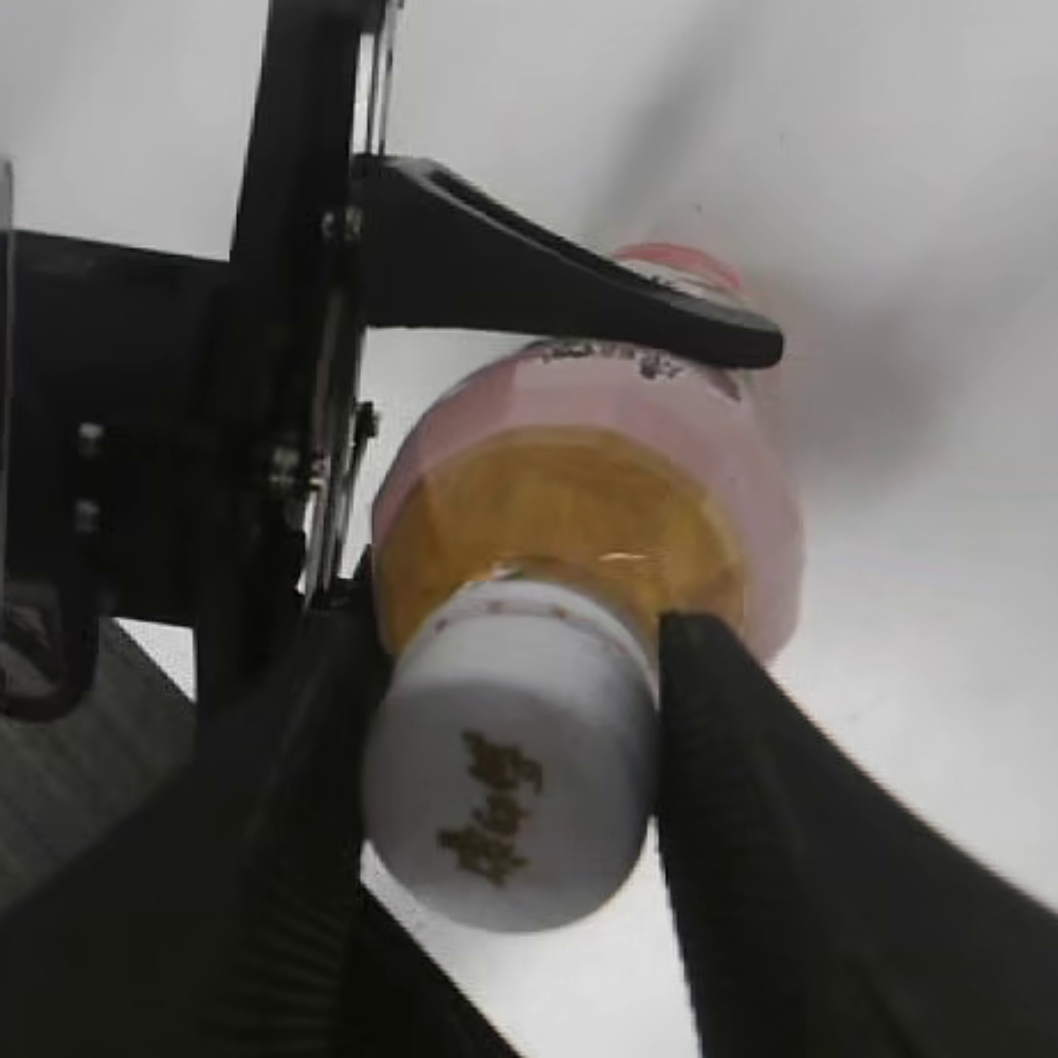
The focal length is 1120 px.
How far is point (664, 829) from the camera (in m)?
0.116
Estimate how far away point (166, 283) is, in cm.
15.9
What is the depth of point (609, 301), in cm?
16.9
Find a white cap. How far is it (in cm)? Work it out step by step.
Location: (510, 753)
Edges: (472, 925), (557, 587)
Size in the image = sqrt((557 - 472)^2 + (925 - 587)^2) = 349 px
Physical size: about 3.2 cm
Depth = focal length * physical size / size in the image = 1120 * 3.2 / 349 = 10.3 cm
